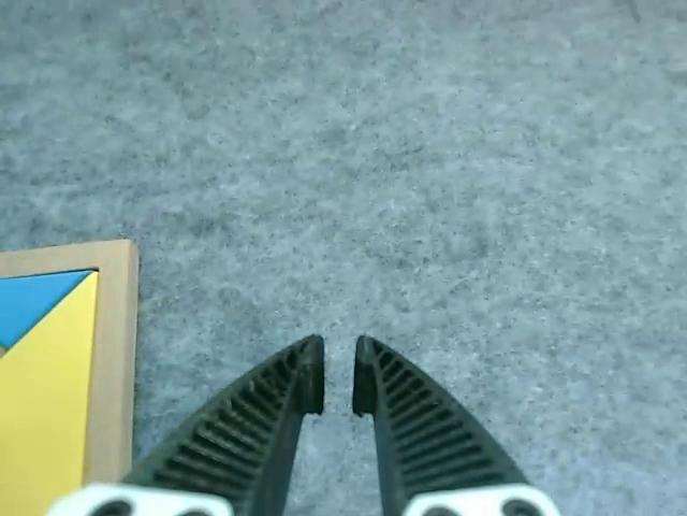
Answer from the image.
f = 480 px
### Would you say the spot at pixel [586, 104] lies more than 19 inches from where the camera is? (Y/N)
N.

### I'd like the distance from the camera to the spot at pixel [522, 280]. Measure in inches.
6.8 inches.

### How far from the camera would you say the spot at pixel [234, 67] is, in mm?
207 millimetres.

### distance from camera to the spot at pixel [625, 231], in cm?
18.0 centimetres.

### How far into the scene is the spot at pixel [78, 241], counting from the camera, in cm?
17.6 centimetres.

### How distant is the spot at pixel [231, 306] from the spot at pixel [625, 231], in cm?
14.6 centimetres.

